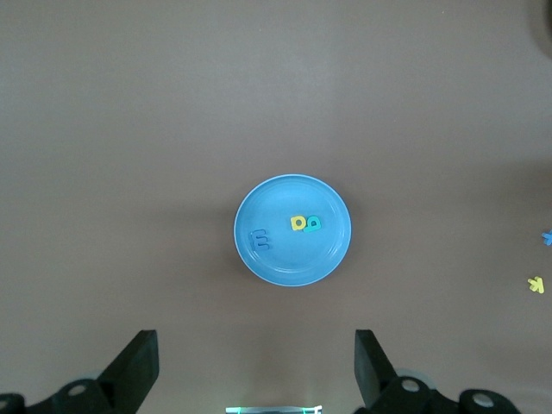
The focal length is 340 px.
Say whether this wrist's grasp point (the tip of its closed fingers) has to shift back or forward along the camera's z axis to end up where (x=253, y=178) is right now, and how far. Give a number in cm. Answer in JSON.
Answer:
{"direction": "forward", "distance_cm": 40.5}

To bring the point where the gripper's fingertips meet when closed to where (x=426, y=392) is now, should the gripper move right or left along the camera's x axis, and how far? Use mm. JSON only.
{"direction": "right", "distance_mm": 55}

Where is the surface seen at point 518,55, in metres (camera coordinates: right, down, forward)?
(0.390, -0.252, 0.539)

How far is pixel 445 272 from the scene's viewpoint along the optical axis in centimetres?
62.0

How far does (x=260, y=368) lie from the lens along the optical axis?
653 millimetres

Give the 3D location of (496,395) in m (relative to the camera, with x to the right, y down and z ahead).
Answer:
(0.064, 0.054, 0.097)

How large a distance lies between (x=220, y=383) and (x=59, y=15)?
693mm

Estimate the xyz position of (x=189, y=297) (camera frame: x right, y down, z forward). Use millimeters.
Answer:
(-165, 161, 615)

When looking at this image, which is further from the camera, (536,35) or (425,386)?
(536,35)

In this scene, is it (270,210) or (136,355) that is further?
(270,210)

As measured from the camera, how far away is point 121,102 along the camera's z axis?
53.5 cm

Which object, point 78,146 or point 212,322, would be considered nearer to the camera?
point 78,146

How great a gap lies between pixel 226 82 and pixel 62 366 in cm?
61.5

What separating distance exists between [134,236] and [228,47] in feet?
1.17

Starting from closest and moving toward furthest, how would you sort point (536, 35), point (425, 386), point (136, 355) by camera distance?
point (425, 386) → point (136, 355) → point (536, 35)

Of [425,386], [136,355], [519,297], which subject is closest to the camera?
[425,386]

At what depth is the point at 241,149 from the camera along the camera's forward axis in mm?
558

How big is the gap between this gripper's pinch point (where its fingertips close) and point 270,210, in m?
0.42

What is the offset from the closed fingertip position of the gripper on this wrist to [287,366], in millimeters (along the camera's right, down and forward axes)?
(28, 243, 489)

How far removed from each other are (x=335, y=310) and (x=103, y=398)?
56.9cm

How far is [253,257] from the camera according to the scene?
58.4cm

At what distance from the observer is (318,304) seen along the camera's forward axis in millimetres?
626

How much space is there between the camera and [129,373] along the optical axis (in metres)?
0.12

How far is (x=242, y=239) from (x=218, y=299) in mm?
133

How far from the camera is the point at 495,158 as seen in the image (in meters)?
0.57

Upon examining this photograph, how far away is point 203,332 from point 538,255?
25.35 inches

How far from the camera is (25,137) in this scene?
543 mm
